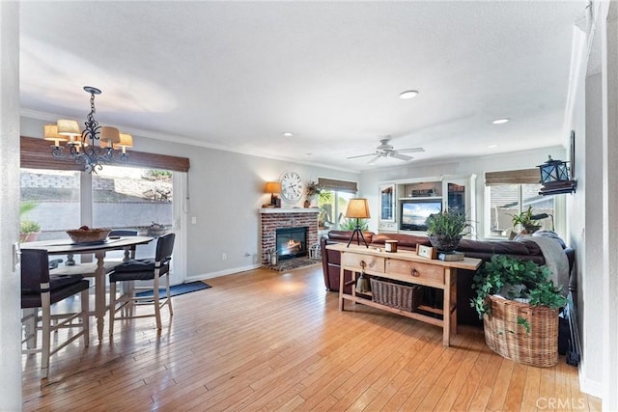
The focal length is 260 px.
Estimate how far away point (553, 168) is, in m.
2.674
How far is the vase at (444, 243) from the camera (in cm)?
253.1
